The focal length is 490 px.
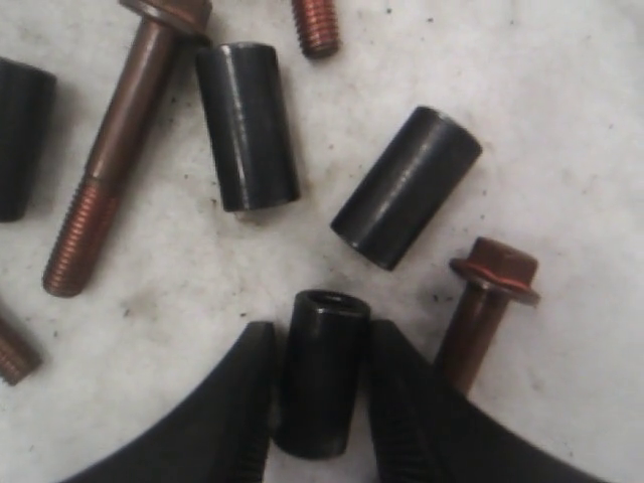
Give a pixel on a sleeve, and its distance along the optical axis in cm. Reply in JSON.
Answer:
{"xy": [319, 392], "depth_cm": 10.7}

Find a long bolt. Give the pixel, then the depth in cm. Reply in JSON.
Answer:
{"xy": [105, 162], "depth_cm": 10.6}

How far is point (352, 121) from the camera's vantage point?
0.379 feet

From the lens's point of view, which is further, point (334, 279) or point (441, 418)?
point (334, 279)

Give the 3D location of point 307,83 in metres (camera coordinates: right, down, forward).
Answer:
(-0.004, -0.031, 0.114)

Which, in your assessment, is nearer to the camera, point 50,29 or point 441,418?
point 441,418

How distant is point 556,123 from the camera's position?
4.60 inches

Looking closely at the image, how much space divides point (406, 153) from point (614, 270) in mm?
62

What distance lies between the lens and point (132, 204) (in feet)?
0.381

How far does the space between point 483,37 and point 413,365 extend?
0.247 ft

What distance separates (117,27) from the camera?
112 mm

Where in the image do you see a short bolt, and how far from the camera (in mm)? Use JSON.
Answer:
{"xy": [484, 302], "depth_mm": 111}

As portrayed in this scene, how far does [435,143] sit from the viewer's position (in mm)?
102

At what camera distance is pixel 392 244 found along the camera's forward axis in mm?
104

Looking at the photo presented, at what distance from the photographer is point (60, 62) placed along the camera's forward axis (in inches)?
4.43

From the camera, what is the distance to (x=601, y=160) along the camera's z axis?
11.8 centimetres

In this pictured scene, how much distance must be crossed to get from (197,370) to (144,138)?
2.24 inches

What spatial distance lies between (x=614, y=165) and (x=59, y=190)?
13.1cm

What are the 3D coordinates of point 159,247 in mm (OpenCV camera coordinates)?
(-39, 7, 118)

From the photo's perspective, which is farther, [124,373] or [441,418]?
[124,373]
